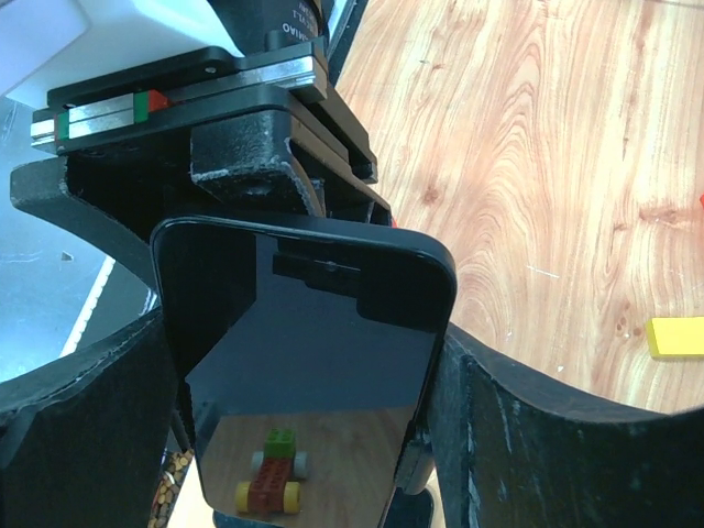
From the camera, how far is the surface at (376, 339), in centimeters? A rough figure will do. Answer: Around 12 cm.
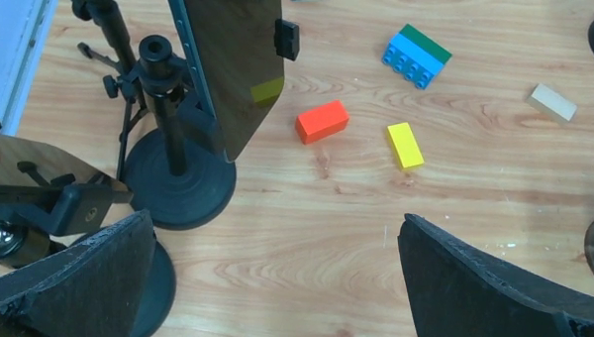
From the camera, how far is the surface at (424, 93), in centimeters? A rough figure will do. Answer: Around 50 cm.
